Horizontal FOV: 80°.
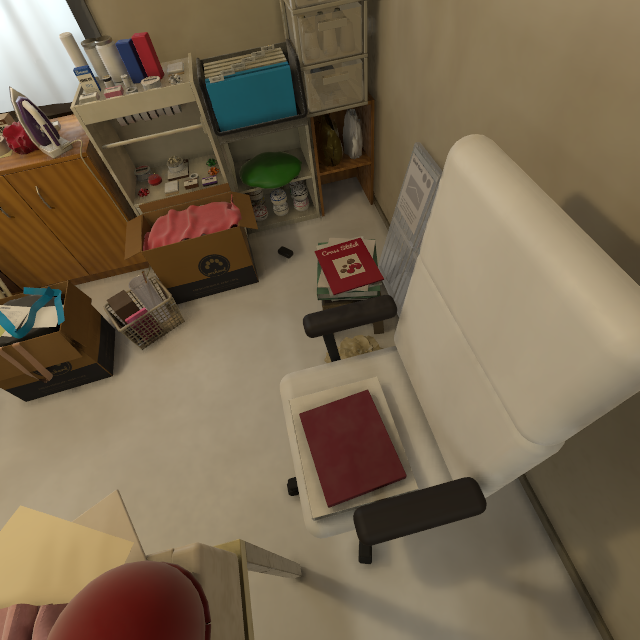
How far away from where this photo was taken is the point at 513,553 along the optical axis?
123.7 cm

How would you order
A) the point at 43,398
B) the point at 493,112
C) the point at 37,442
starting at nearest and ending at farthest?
the point at 493,112, the point at 37,442, the point at 43,398

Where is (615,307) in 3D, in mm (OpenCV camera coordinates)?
(340, -14, 435)

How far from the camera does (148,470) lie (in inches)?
59.94

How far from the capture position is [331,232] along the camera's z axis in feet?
7.35

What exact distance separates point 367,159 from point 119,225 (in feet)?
4.52

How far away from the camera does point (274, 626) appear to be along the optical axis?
119.1 cm

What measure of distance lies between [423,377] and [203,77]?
1.62m

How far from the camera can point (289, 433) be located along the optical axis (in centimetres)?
107.5

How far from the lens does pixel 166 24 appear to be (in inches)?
67.67

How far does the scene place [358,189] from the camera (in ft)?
8.05

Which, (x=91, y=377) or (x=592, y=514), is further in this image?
(x=91, y=377)

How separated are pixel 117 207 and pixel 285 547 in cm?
169.1

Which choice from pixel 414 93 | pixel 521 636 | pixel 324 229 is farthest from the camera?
pixel 324 229

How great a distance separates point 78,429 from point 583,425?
1855 mm

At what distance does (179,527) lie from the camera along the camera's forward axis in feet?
4.55

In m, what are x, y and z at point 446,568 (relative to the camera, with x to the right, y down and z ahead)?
(0.413, 0.811, 1.232)

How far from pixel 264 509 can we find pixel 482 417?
98.2 cm

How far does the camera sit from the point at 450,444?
35.28 inches

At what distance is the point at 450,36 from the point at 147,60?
122.4 centimetres

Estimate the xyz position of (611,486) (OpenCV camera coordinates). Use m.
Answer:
(0.710, 0.405, 0.919)

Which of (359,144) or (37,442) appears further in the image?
(359,144)

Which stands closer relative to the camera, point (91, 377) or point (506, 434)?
point (506, 434)
